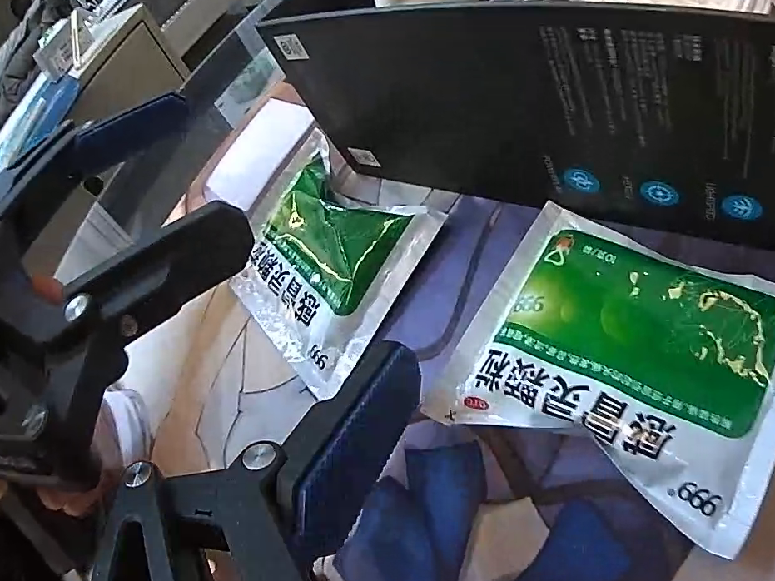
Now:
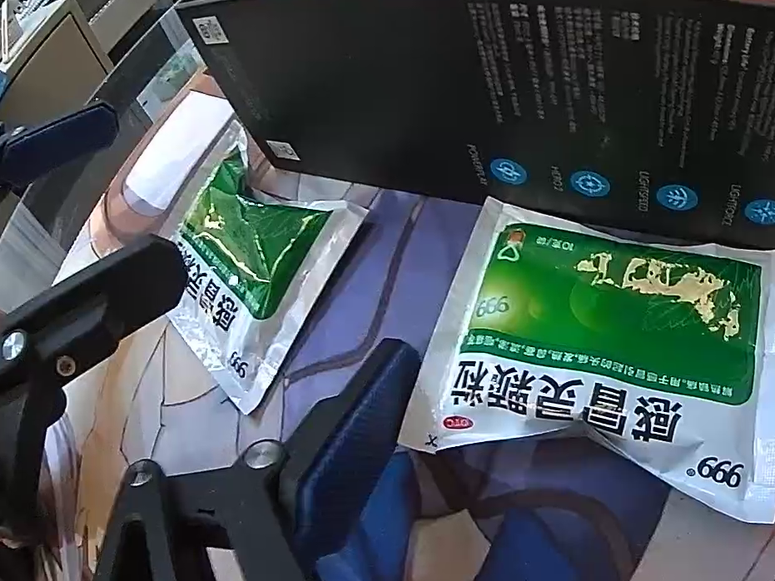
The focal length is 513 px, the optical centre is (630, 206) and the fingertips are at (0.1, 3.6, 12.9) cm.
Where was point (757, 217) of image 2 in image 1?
out of view
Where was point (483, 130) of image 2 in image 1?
[557, 142]
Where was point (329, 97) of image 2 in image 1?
[409, 111]
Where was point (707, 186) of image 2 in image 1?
[770, 197]
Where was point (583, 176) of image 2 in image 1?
[653, 186]
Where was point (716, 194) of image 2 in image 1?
out of view
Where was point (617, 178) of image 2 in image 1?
[685, 188]
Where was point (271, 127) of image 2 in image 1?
[352, 136]
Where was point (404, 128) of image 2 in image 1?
[480, 139]
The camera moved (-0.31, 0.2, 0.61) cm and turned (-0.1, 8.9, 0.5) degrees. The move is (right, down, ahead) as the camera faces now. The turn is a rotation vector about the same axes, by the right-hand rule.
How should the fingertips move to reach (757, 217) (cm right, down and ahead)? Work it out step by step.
Same point in image 1: out of view, so can't triangulate
Estimated depth ≈ 12.1 cm
Right of the camera = (x − centre x) × depth ÷ focal length = (757 − 630) × 12.1 ÷ 513 = 3.0 cm
Down from the camera = (y − centre y) × depth ÷ focal length = (217 − 206) × 12.1 ÷ 513 = 0.3 cm
From the fingertips = (right, down, depth) − fingertips = (3.0, 0.3, 12.1) − (0.1, 3.6, 12.9) = (2.9, -3.3, -0.8) cm
Between the fingers? no
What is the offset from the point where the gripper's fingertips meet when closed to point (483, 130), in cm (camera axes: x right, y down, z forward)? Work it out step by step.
Same point in image 1: (557, 142)
Lens distortion: too large to triangulate
Estimated depth ≈ 11.4 cm
Right of the camera ≈ -3.4 cm
Down from the camera ≈ -1.8 cm
From the fingertips = (right, down, depth) − fingertips = (-3.4, -1.8, 11.4) − (0.1, 3.6, 12.9) = (-3.5, -5.4, -1.5) cm
Between the fingers? no
